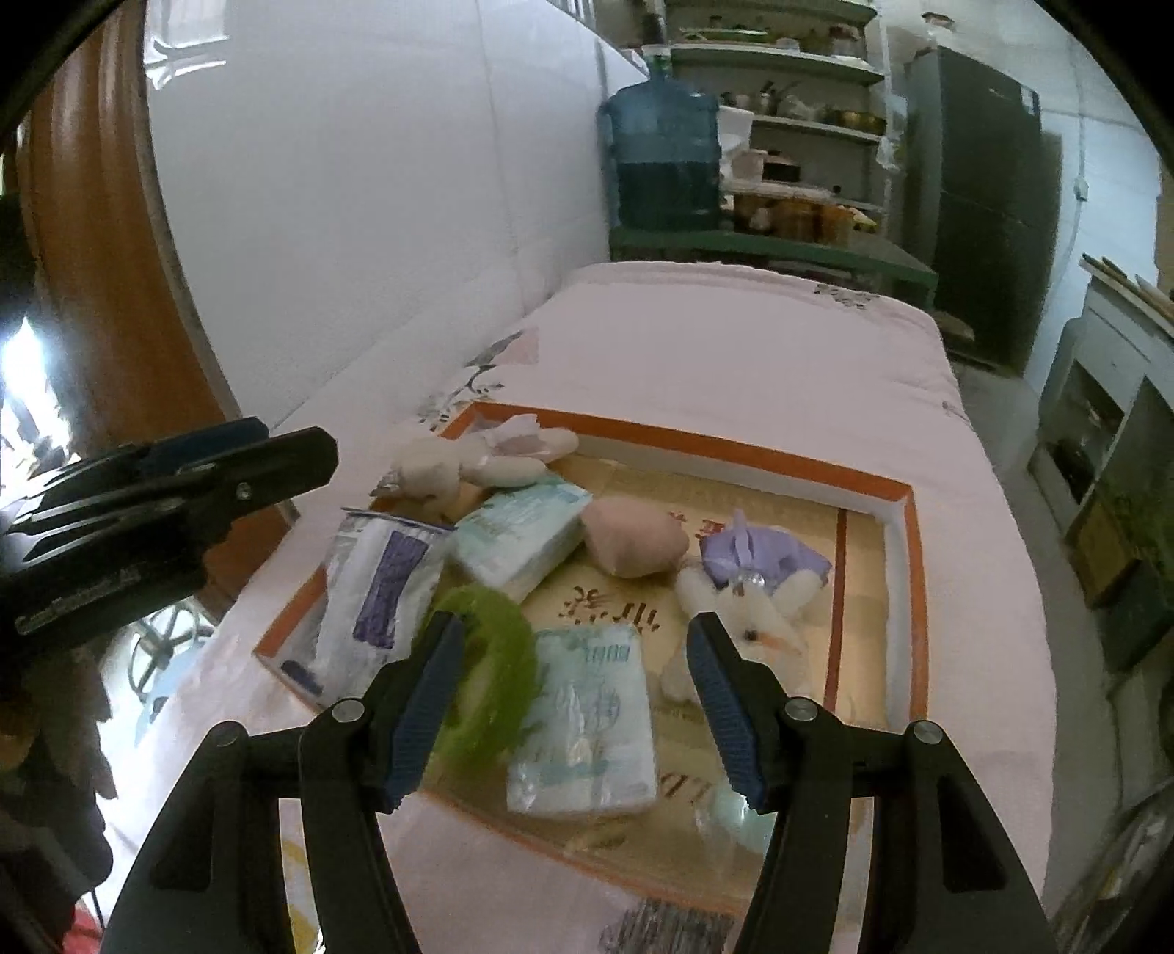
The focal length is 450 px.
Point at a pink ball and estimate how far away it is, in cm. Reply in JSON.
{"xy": [635, 544], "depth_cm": 20.9}
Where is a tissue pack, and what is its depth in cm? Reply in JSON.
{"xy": [588, 723], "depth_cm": 15.2}
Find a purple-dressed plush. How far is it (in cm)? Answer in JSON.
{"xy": [749, 588], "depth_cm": 16.8}
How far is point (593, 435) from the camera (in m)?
0.290
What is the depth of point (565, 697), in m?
0.158
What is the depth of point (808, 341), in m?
0.418
